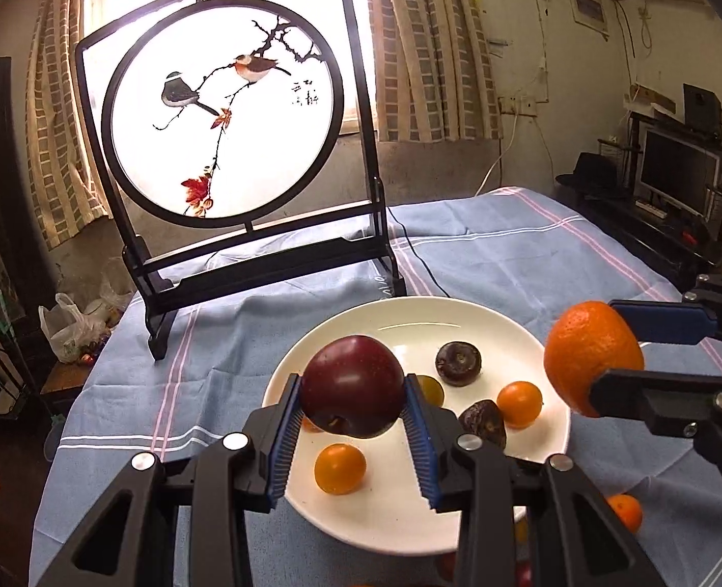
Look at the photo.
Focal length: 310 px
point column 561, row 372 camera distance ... 91 mm.
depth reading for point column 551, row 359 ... 96 mm.
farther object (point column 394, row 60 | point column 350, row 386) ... Point column 394, row 60.
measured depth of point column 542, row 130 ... 1016 mm.
